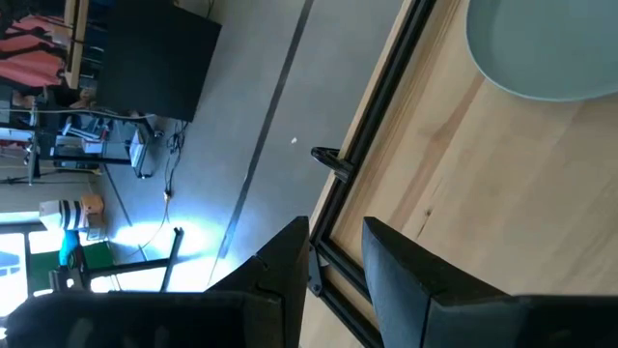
In the end effector's frame, what is the left/right and up/down move toward the beige-grey plate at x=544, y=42, in m?
right: 0.211, up: 0.075
How far past the fingertips, in the pointing direction, is the beige-grey plate, in m?
0.224
